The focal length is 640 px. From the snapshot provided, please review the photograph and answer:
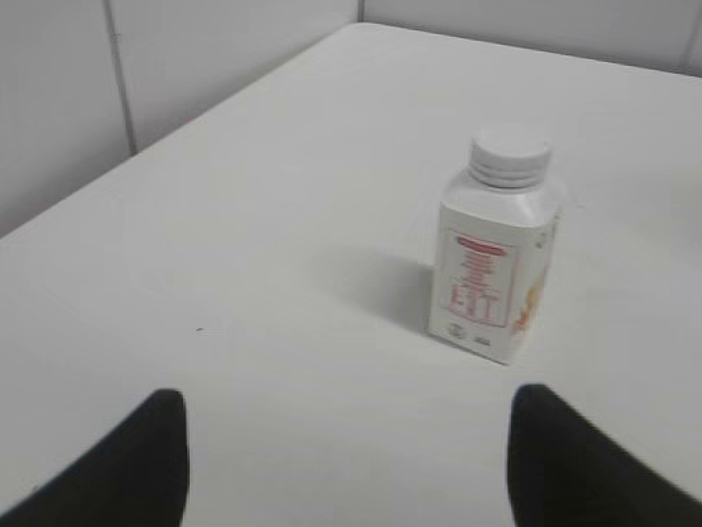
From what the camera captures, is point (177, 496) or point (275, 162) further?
point (275, 162)

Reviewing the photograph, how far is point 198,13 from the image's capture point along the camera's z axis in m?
0.626

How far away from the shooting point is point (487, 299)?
360 millimetres

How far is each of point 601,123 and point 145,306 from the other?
47.3 cm

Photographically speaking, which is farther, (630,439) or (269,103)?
(269,103)

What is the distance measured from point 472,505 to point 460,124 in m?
0.407

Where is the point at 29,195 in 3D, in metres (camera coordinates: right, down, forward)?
(-0.263, -0.056, 0.525)

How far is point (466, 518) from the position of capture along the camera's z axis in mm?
306

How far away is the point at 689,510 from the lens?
0.080 m

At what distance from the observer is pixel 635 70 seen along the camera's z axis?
756 mm

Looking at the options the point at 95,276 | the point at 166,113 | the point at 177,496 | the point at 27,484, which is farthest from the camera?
the point at 166,113

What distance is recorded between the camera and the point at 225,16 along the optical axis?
0.662 meters

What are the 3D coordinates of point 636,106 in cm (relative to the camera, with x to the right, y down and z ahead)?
(29.5, -16.3, 67.6)

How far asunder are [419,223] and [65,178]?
1.006 ft

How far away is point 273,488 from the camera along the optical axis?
1.022 feet

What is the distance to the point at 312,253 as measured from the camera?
457mm

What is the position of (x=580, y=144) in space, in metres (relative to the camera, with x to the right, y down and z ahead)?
(0.213, -0.111, 0.605)

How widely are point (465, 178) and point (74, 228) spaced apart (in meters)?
0.288

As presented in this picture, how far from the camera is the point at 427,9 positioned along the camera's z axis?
85.4 centimetres

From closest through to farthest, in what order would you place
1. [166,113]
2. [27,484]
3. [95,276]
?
1. [27,484]
2. [95,276]
3. [166,113]

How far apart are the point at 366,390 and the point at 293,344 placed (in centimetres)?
5.5
